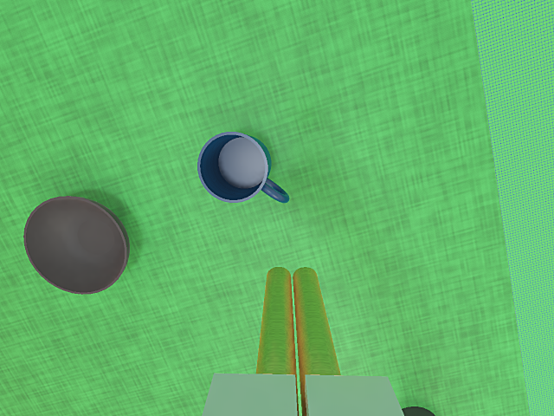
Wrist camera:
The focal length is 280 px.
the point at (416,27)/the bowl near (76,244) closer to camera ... the point at (416,27)
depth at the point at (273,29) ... 34.4 centimetres
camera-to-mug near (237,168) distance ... 37.8 centimetres
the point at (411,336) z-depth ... 43.3 centimetres
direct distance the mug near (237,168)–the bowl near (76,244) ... 26.7 centimetres
